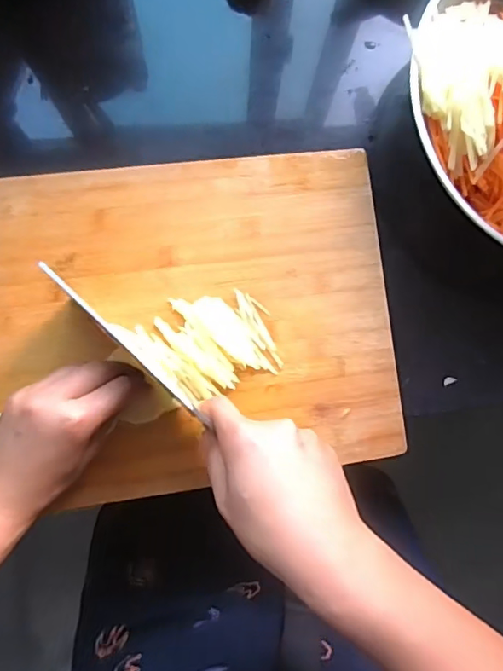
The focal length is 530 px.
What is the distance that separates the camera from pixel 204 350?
43.1cm

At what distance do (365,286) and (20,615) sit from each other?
64.28 inches

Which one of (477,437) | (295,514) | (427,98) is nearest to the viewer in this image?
(295,514)

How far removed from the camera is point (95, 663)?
46.9 cm

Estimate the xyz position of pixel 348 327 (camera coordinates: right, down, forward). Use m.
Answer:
(0.084, -0.007, 0.449)

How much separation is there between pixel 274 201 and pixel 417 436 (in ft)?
5.73

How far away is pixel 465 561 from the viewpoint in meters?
1.93

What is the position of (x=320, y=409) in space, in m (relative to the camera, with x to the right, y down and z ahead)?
(0.059, 0.062, 0.441)

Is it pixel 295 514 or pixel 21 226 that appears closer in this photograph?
pixel 295 514

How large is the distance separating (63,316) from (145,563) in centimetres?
26.0

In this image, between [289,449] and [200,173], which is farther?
[200,173]

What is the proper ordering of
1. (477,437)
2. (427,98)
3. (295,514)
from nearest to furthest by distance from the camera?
(295,514) < (427,98) < (477,437)

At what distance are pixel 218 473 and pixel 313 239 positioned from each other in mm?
222

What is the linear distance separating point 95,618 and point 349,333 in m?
0.35

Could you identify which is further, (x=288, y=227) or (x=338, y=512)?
(x=288, y=227)

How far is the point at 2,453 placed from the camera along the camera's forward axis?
0.37 m

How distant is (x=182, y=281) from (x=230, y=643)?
28.8 cm

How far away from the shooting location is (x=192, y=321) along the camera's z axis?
434 mm

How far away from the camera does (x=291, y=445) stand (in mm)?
322

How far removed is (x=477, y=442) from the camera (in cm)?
190.3

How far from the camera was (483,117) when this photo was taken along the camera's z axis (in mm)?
402

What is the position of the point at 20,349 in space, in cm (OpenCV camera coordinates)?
(-18.0, 1.0, 43.2)

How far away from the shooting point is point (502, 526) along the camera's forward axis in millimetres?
1853
